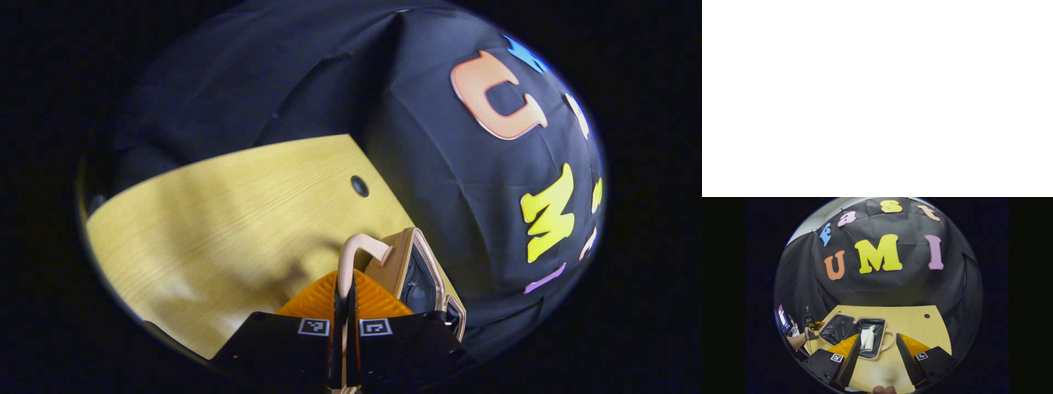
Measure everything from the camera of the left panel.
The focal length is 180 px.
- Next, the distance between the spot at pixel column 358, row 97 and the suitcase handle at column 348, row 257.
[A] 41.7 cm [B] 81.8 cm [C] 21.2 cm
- A
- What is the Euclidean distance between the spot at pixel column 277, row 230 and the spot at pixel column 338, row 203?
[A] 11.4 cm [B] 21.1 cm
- A
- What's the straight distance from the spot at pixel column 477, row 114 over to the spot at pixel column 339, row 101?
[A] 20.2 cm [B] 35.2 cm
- B
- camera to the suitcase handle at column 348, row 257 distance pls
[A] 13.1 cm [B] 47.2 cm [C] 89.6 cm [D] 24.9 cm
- A
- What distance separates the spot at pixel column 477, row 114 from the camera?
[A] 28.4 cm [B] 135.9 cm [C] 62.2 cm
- A
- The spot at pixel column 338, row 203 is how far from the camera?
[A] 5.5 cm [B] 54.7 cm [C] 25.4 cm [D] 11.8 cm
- C
